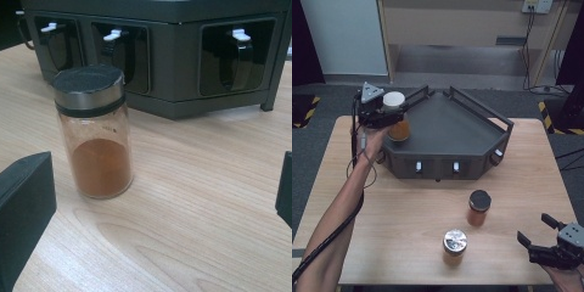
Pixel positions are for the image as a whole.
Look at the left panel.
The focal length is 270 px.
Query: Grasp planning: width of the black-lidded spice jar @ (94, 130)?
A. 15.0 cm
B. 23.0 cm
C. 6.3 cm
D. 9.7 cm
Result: C
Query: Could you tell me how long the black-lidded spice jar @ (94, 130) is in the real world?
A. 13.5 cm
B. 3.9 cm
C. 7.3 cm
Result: A
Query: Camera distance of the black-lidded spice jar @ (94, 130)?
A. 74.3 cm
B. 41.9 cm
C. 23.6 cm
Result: C
